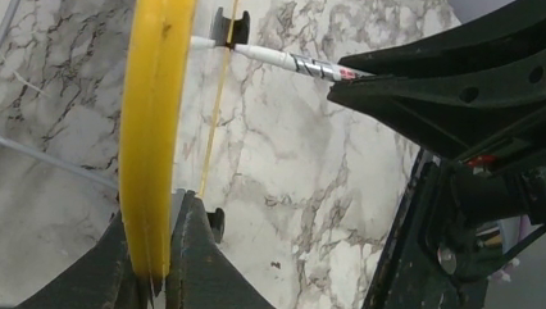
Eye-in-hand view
Figure out whether pixel 290,58 or pixel 153,26 is nearer the camera. Pixel 153,26.
What's the distance from my viewpoint to pixel 9,275? Round it. About 27 cm.
Could you estimate how far pixel 227,233 is from the camera? Round it. About 39 cm.
From the camera, how far is pixel 119,78? Round it. About 35 cm.
What distance is pixel 90,26 from the camera at? Round it. About 35 cm.
